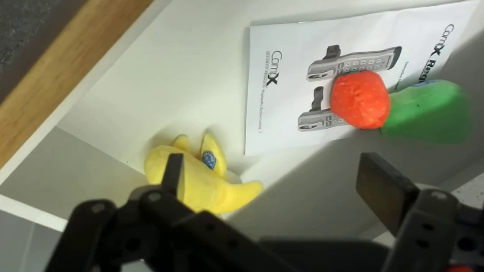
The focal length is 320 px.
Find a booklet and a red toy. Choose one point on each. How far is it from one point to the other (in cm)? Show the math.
Booklet: at (289, 91), depth ≈ 30.3 cm
Red toy: at (360, 100), depth ≈ 29.4 cm
Difference across the image ≈ 6.2 cm
Depth difference = 30.3 − 29.4 = 0.9 cm
Straight-line distance = √(difference across the image² + depth difference²) = √(6.2² + 0.9²) = 6.3 cm
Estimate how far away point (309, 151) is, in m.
0.356
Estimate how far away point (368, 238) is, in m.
0.266
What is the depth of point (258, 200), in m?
0.373
